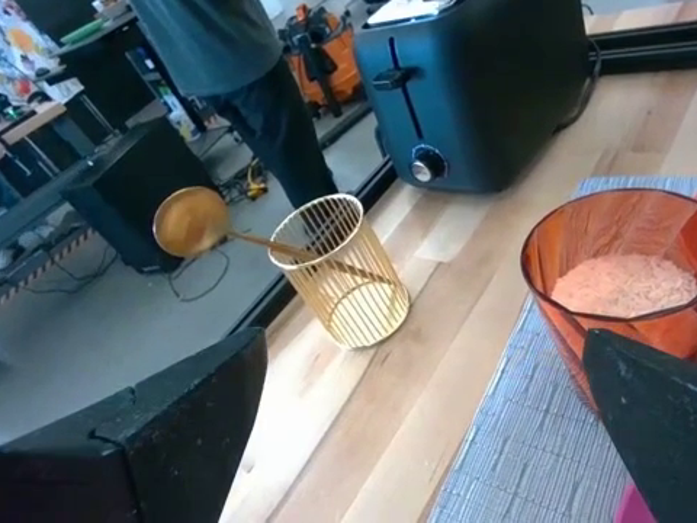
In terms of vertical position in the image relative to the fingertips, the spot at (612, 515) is further down.
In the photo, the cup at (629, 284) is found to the right of the gripper.
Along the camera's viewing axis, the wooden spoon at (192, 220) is 307 mm out.
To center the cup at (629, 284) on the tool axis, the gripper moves 117 mm right and 37 mm down.
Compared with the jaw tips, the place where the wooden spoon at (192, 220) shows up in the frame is higher.
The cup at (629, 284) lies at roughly 245 mm from the camera.
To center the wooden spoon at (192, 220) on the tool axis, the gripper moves 136 mm left and 21 mm down.
